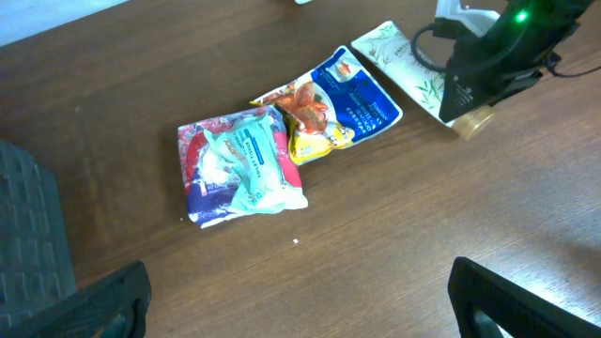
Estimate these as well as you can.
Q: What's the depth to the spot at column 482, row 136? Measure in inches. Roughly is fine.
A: 16 in
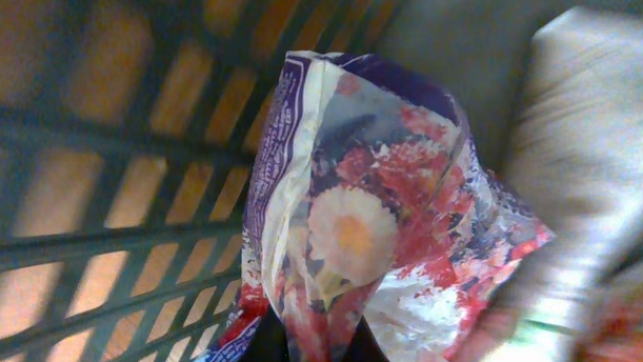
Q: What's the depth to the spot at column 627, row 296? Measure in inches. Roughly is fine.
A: 6 in
